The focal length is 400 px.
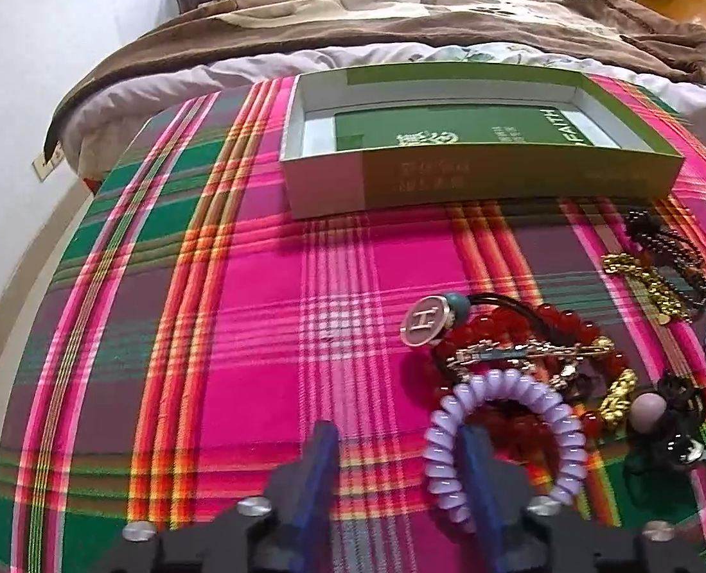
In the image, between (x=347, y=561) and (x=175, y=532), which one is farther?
(x=347, y=561)

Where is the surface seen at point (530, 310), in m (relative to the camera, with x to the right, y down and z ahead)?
(0.068, 0.008, 0.141)

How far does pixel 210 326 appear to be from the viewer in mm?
164

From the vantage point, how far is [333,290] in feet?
0.56

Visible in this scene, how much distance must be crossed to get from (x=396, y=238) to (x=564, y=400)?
0.11m

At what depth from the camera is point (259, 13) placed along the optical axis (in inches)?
30.30

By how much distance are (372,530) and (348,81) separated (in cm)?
29.6

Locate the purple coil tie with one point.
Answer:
(502, 444)

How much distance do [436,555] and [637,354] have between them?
115 mm

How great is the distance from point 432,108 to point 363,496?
274 mm

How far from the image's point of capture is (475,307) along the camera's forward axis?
0.15m

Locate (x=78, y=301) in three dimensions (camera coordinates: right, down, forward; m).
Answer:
(-0.159, 0.004, 0.187)

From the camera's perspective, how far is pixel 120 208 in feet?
0.80

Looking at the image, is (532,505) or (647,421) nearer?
(532,505)

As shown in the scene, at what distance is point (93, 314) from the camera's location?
179mm

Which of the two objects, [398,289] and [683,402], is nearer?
[683,402]

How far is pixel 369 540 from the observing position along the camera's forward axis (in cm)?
10.2

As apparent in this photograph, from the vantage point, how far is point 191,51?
0.62 m
